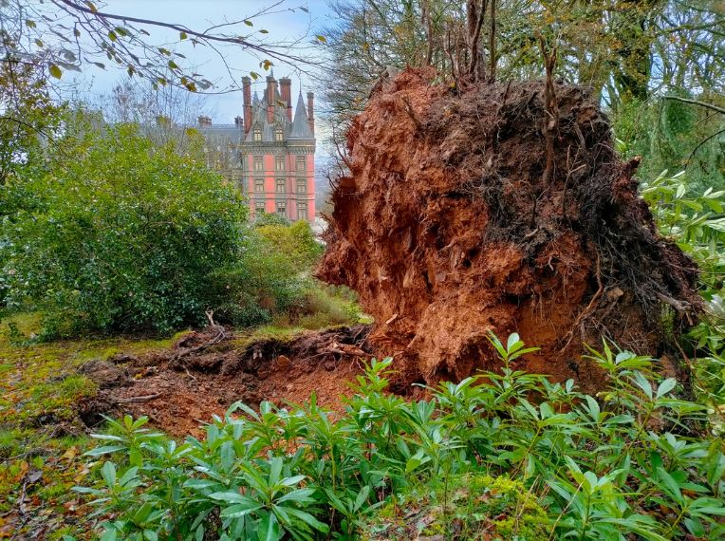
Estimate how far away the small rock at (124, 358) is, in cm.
549.2
